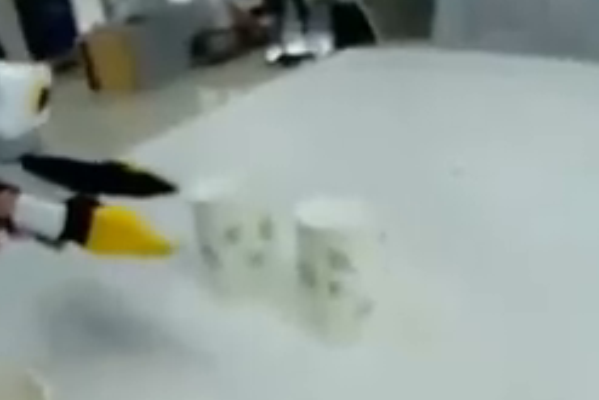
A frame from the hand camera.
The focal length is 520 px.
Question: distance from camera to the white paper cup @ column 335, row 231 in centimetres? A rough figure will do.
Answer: 30

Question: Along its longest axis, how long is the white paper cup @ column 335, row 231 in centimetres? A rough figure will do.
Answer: 9

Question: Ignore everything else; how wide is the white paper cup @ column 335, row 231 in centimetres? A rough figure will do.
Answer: 5

